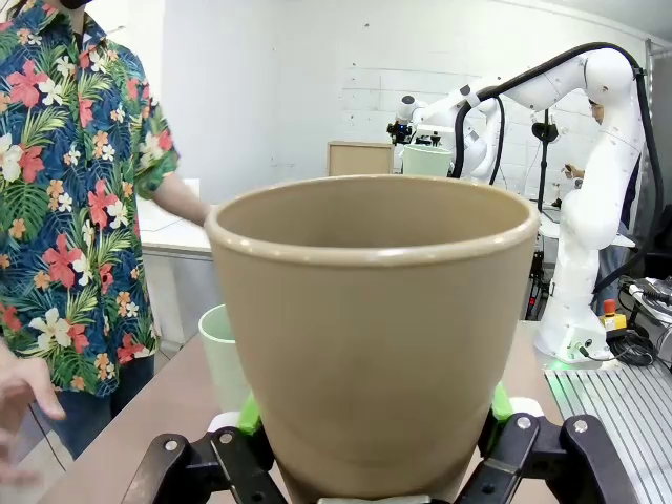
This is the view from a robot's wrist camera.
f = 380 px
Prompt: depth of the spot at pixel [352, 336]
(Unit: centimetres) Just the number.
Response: 6.4

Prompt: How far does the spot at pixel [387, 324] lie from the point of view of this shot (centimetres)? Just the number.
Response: 6.2

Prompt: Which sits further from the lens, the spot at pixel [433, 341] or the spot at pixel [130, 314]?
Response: spot at pixel [130, 314]

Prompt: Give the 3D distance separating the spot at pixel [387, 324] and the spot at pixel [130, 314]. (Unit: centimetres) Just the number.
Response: 67.5

